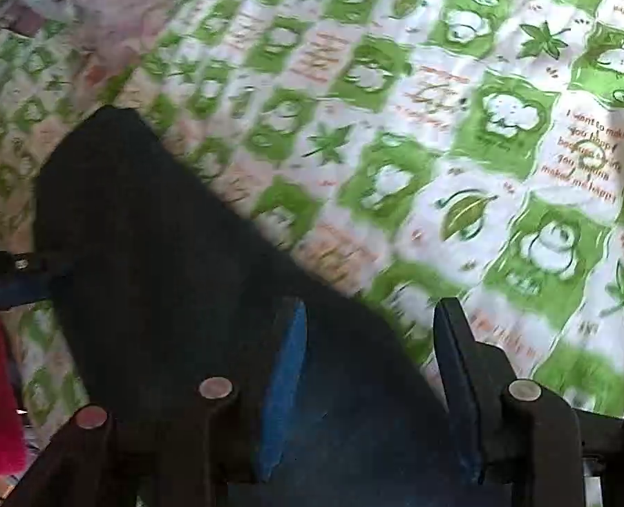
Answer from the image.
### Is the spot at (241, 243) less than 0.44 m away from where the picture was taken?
Yes

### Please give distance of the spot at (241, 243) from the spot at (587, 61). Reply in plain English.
Just about 0.179 m.

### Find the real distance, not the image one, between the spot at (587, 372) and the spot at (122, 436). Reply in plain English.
My estimate is 0.146 m.

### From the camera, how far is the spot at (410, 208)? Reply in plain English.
0.179 m, roughly.

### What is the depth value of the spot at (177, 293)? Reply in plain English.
I'd estimate 0.198 m.

